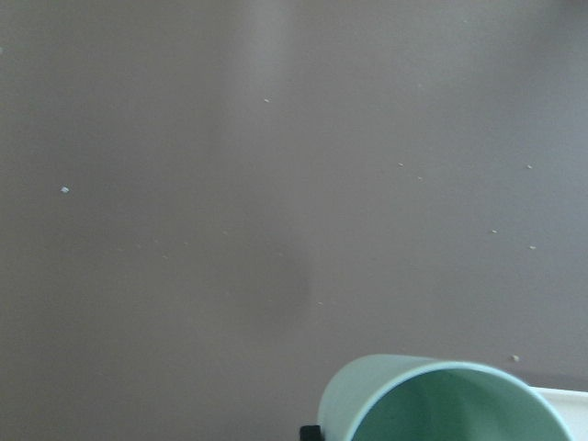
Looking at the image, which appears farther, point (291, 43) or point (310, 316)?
point (291, 43)

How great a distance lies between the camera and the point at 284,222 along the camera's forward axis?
0.30 m

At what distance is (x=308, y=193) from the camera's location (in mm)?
303

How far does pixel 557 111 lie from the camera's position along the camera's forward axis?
13.01 inches

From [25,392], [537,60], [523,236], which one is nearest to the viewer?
[25,392]

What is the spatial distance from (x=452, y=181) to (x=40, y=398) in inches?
12.30

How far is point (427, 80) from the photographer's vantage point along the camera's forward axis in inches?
12.82

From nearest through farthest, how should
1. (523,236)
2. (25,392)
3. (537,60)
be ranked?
(25,392), (523,236), (537,60)

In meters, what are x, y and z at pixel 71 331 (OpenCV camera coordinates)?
(-0.144, 0.070, 0.276)

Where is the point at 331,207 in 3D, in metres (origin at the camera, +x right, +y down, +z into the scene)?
(0.026, -0.011, 0.303)

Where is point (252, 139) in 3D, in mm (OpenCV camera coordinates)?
(-30, -60, 307)

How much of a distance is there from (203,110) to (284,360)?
183 millimetres

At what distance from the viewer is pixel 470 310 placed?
0.980 feet

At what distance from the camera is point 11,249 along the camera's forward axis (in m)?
0.28

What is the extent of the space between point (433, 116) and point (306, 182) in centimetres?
11.0

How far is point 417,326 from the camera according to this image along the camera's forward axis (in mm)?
294

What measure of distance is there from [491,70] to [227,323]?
275 mm

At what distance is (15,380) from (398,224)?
0.890 feet

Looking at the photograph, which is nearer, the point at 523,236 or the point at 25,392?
the point at 25,392

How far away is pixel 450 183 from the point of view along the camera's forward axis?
0.31 metres

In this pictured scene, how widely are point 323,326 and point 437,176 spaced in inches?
5.37

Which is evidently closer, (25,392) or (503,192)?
(25,392)

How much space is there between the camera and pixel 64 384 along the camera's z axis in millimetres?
270
